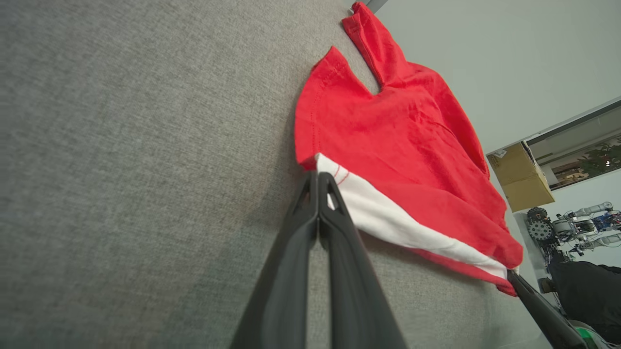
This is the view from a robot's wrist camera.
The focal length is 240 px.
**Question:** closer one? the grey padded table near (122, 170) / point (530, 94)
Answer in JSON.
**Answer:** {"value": "grey padded table near (122, 170)"}

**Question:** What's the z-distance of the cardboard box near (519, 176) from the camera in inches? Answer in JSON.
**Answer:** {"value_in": 38.7}

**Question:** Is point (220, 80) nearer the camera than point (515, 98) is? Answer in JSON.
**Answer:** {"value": true}

